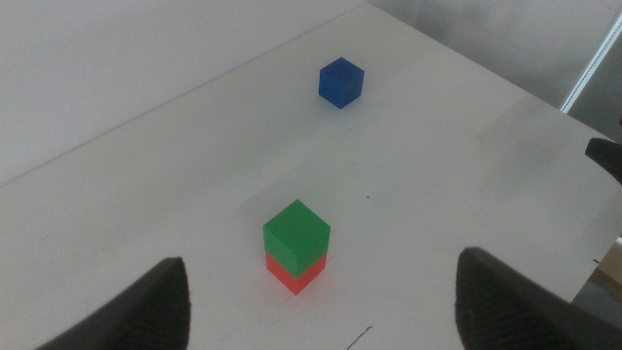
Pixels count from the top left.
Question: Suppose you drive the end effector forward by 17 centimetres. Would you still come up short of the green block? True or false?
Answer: true

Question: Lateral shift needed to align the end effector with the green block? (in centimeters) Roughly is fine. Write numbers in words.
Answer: left: two centimetres

